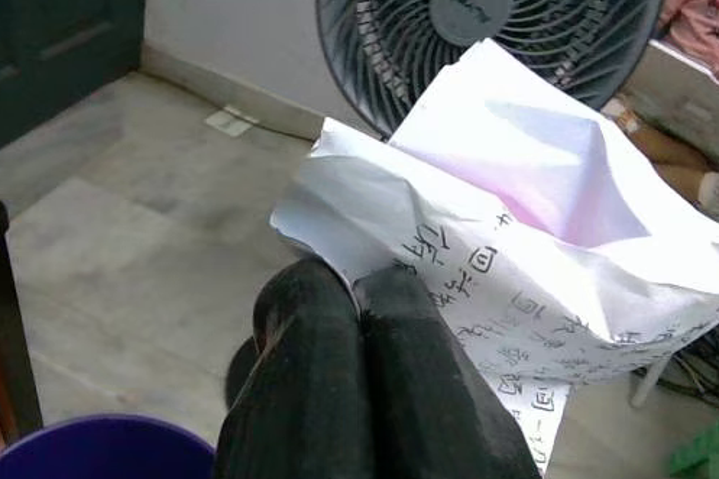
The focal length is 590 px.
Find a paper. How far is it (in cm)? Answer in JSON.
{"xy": [567, 268], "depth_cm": 9.1}
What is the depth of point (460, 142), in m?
0.100
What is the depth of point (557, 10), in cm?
43.1
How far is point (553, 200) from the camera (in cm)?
10.2
